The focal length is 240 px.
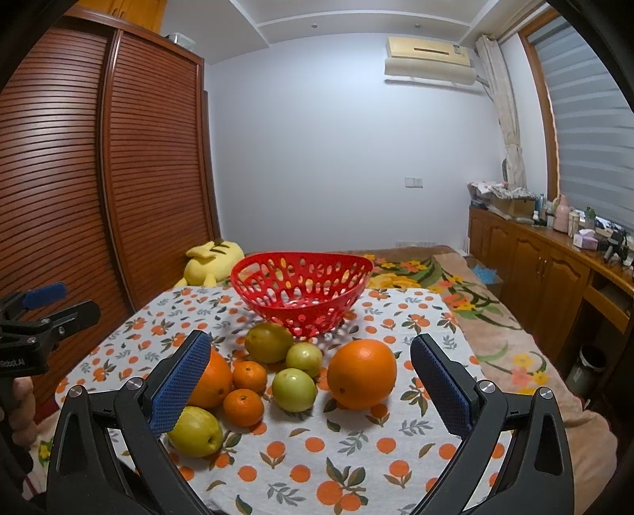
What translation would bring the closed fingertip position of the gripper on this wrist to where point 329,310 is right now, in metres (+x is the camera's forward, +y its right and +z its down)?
(0.211, 0.025, 0.031)

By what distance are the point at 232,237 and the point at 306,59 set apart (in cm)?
202.3

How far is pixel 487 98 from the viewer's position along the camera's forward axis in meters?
1.520

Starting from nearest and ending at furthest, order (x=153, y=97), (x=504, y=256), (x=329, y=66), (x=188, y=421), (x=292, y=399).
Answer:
(x=188, y=421) → (x=292, y=399) → (x=153, y=97) → (x=504, y=256) → (x=329, y=66)

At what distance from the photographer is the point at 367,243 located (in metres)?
2.318

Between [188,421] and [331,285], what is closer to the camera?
[188,421]

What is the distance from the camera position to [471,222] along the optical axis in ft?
6.401

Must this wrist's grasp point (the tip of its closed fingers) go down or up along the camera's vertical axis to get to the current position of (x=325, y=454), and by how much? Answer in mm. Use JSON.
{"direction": "down", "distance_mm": 160}

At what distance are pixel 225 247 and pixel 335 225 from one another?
4.122 ft

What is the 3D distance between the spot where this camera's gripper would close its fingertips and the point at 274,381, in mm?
162

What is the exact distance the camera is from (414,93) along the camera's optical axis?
1.703 meters

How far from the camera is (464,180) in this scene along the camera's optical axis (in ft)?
6.251

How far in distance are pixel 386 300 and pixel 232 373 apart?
1.126 ft

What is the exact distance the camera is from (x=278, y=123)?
2032mm

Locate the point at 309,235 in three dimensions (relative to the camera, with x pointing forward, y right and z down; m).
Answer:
(2.385, -0.012, -0.270)

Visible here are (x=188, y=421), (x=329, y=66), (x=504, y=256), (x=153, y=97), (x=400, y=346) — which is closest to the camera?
(x=188, y=421)

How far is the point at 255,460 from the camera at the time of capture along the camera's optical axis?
7.31 inches

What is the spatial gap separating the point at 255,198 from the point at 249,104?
3.238 ft

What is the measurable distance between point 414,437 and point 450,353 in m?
0.165

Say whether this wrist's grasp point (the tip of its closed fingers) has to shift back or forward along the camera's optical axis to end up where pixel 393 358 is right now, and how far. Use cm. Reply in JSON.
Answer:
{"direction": "forward", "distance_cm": 11.4}

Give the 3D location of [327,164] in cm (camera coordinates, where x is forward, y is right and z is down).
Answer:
(210.6, 15.5, -90.1)

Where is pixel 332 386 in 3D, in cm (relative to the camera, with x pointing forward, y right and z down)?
(24.3, 2.3, 13.6)

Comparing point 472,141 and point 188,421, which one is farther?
point 472,141

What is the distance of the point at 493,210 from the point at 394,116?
3.895 ft

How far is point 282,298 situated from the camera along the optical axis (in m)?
0.510

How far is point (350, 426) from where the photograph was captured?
0.228 meters
